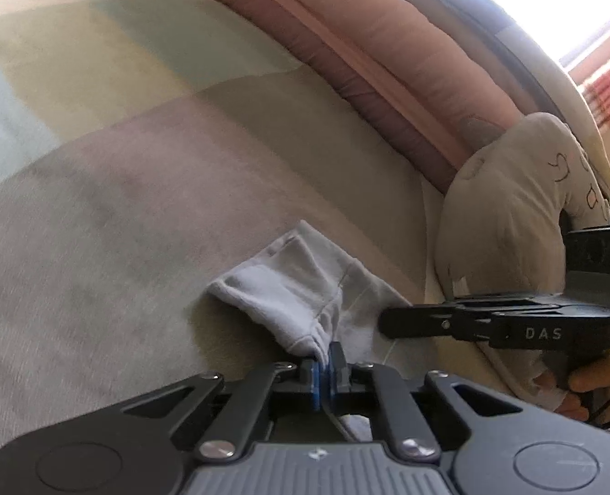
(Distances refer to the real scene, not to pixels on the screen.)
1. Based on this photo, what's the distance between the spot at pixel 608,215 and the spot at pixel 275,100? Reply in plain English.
Approximately 485 millimeters.
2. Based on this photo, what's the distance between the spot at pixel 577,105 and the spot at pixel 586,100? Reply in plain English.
Approximately 1738 millimeters.
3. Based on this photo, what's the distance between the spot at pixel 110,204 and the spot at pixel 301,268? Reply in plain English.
Approximately 94 millimeters.
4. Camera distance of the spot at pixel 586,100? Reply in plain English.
Its depth is about 1413 millimeters.
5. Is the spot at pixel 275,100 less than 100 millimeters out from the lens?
no
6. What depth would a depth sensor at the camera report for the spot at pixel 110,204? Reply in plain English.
131 millimeters.
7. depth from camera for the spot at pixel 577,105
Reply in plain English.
It's 411 millimeters away.
